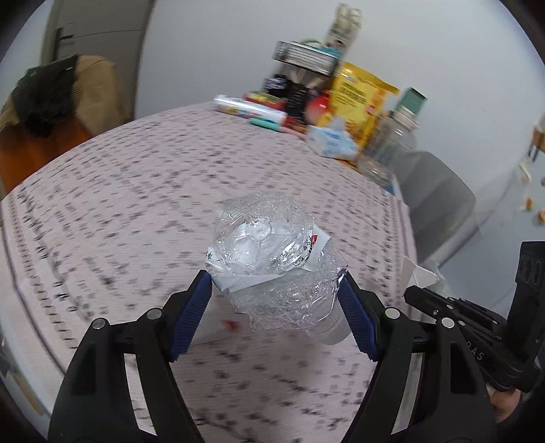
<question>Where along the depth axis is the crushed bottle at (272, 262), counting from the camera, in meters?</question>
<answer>0.108 m, roughly.</answer>
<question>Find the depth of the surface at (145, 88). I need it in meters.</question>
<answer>I'd estimate 1.203 m.</answer>
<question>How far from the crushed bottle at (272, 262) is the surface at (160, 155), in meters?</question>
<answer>Somewhere around 0.307 m.</answer>
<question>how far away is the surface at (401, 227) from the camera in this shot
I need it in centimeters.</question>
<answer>It's roughly 40.9 cm from the lens.</answer>
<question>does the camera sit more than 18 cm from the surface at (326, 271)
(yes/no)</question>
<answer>no</answer>
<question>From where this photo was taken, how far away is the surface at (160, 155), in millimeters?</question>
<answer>The depth is 310 mm.</answer>
